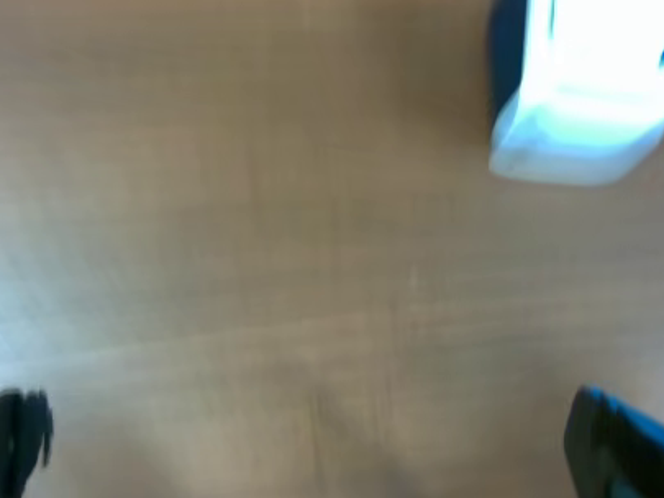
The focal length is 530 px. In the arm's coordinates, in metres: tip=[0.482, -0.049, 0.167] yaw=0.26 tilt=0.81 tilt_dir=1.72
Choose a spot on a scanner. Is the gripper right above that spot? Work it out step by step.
Scanner: pixel (591, 59)
Going straight down, the gripper lands at: (258, 419)
Error right in the picture ~ 0.162 m
Error up in the picture ~ 0.176 m
Picture right, in the arm's axes = (cos(yaw), sin(yaw)) = (cos(0.26), sin(0.26)) = (0.966, 0.257)
Picture up, in the arm's axes = (-sin(yaw), cos(yaw)) = (-0.257, 0.966)
Move = error right * picture right + error up * picture up = 0.162 * (0.966, 0.257) + 0.176 * (-0.257, 0.966) = (0.111, 0.212) m
New position = tip + move = (0.482, -0.049) + (0.111, 0.212) = (0.593, 0.163) m
Length of the move = sqrt(0.111**2 + 0.212**2) = 0.239 m
Lined up (within 0.02 m)? 0.239 >= 0.02, so no
